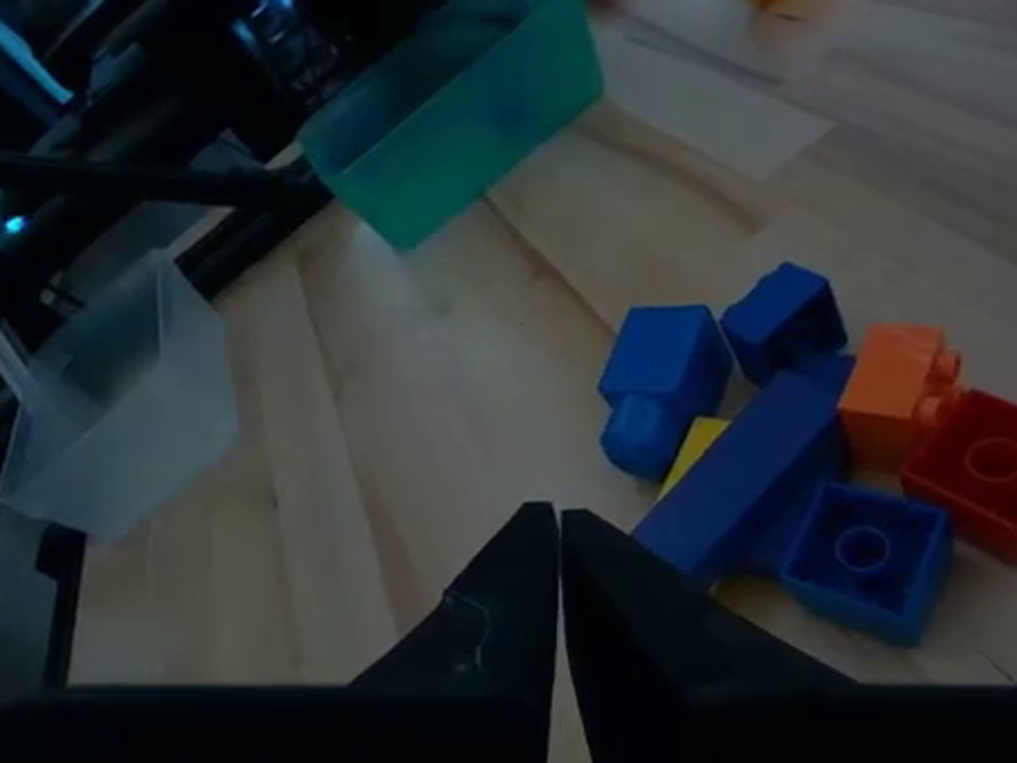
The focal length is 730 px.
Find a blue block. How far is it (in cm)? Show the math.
Position in the image: (869, 562)
Edge pixels: (844, 623), (894, 496)
Size in the image = √((894 − 844)² + (623 − 496)²) = 136 px
Physical size ≈ 3.6 cm
Depth = focal length × physical size / size in the image = 730 × 3.6 / 136 = 19.3 cm
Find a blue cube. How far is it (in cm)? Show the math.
Position in the image: (670, 362)
Edge pixels: (626, 469), (695, 306)
Size in the image = √((695 − 626)² + (469 − 306)²) = 177 px
Physical size ≈ 6.3 cm
Depth = focal length × physical size / size in the image = 730 × 6.3 / 177 = 26.0 cm
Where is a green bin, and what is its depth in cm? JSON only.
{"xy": [490, 79], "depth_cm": 41.0}
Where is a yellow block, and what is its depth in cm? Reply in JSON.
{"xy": [708, 427], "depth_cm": 24.1}
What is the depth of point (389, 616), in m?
0.289
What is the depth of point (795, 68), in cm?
36.1
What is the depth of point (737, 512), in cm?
20.5
